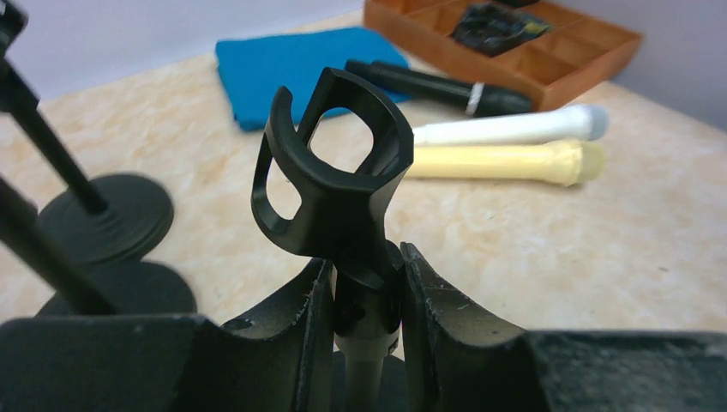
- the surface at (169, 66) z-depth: 0.53 m
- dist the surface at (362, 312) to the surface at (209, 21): 0.61 m
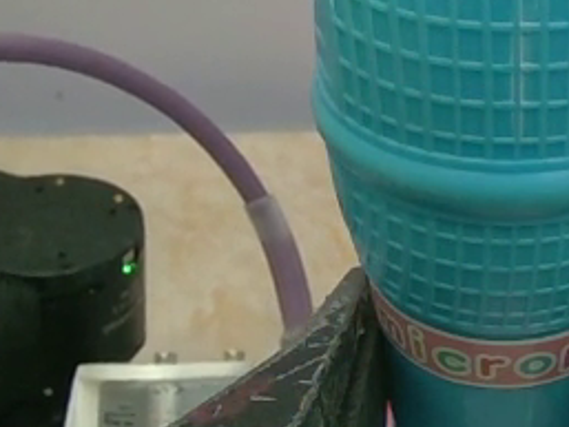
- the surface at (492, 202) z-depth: 0.10 m
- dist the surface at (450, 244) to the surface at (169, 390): 0.19 m
